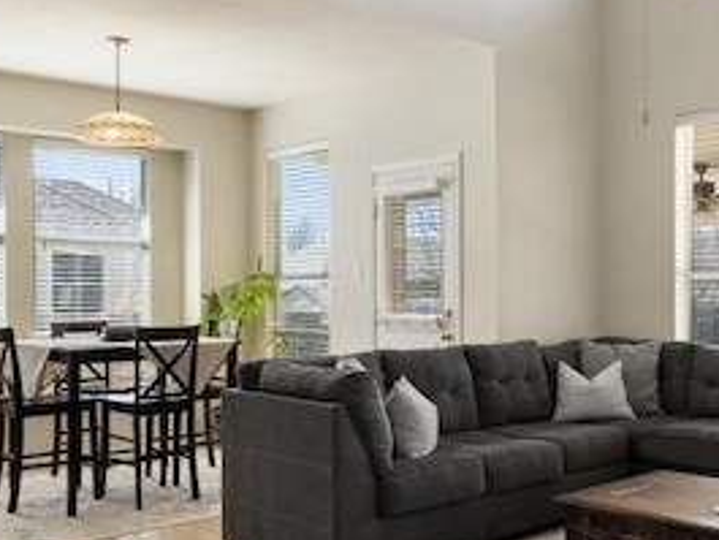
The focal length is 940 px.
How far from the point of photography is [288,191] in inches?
318

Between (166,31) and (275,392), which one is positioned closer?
(275,392)

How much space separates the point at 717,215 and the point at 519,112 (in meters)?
1.44

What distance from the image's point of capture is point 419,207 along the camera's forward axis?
6614 millimetres

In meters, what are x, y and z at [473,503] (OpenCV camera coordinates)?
(0.53, 1.07, 4.28)

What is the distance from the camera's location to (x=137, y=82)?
7346 mm

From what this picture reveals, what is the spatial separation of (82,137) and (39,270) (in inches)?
69.9

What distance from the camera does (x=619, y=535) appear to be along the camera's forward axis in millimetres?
3505

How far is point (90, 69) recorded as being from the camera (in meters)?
6.93

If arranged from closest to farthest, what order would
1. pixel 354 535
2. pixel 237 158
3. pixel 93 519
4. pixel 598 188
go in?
1. pixel 354 535
2. pixel 93 519
3. pixel 598 188
4. pixel 237 158

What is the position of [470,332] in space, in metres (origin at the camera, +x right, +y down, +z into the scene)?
(0.74, 0.41, 6.11)

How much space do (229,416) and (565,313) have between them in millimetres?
2698

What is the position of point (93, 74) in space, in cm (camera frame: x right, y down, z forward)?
(-187, -140, 711)

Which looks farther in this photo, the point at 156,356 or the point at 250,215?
the point at 250,215

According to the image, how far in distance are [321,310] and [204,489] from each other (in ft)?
6.95

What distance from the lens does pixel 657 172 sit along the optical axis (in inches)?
241

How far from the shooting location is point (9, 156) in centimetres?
748

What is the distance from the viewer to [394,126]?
6783 mm

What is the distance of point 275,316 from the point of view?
325 inches

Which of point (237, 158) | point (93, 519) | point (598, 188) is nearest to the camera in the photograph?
point (93, 519)

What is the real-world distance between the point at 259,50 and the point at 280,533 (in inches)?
130

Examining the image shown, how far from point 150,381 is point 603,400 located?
10.0ft
